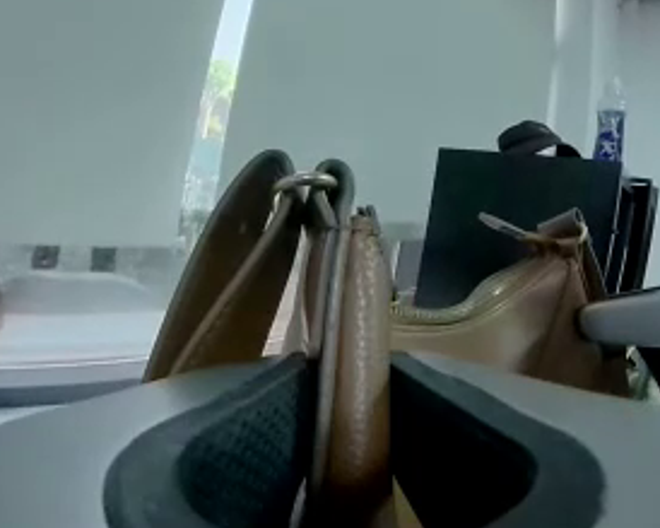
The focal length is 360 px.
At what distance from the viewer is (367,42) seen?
2.617 feet

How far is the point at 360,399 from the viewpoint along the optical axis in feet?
0.330

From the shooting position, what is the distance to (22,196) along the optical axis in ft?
1.637

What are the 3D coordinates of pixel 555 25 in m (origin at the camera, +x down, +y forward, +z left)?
(-1.293, 1.543, -1.296)

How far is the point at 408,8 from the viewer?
845 millimetres

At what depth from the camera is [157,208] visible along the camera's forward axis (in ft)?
2.189

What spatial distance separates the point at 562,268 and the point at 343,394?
0.541 ft

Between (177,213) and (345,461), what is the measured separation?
0.686 meters

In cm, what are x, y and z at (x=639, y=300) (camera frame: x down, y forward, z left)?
(3.0, 17.1, -17.2)

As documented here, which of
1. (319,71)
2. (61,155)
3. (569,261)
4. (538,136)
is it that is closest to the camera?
(569,261)

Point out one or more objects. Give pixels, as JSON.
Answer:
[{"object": "small bright metal ring", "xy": [309, 191]}]

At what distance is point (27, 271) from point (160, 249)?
40.7cm

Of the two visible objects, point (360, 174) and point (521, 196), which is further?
point (360, 174)

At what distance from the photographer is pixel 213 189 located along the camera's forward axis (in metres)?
0.691

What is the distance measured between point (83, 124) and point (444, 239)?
0.705 meters

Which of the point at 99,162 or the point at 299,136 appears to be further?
the point at 299,136

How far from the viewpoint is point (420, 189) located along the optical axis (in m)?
1.092

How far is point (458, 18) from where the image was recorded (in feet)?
3.268
